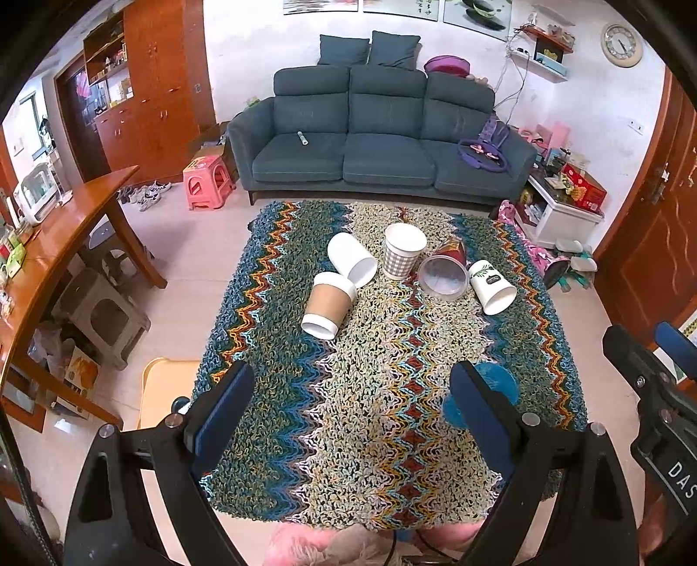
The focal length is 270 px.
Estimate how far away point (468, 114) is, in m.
1.585
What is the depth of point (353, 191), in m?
1.593
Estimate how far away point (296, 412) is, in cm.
32.7
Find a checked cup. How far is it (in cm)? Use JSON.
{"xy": [403, 253], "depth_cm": 42.0}
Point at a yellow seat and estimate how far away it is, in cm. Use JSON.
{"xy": [168, 383], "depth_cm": 53.6}
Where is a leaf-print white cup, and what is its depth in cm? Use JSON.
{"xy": [492, 288], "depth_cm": 40.3}
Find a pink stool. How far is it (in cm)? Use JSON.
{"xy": [207, 181], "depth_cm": 157.8}
